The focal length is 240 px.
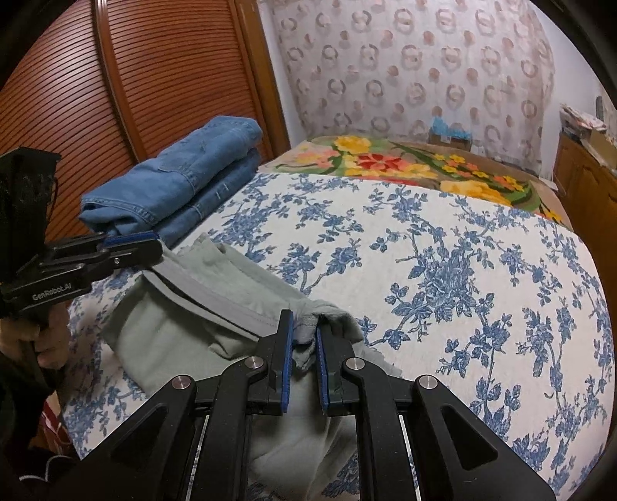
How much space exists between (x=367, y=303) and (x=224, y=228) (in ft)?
0.636

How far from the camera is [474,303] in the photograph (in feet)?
0.474

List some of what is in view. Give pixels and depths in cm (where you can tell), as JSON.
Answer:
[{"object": "blue-flowered bedcover", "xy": [443, 269], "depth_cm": 17.4}, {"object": "slatted door", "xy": [116, 85]}]

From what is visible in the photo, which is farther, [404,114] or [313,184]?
[404,114]

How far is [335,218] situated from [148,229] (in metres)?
0.220

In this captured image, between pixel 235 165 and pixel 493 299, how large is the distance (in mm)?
361

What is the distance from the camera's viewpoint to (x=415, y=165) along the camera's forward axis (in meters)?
0.899

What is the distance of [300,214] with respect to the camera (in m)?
0.270

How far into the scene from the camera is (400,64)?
1.202m

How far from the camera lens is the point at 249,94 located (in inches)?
38.58

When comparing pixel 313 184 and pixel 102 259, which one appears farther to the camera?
pixel 313 184

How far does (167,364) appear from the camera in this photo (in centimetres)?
14.0

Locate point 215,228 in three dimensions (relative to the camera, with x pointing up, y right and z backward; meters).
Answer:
(0.033, -0.108, -0.283)

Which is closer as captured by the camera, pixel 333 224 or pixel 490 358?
pixel 490 358

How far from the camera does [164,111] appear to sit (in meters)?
0.655

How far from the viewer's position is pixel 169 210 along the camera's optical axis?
0.250 m

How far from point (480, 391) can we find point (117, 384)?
286 mm

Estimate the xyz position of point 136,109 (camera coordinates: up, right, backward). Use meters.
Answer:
(0.510, -0.578, -0.556)
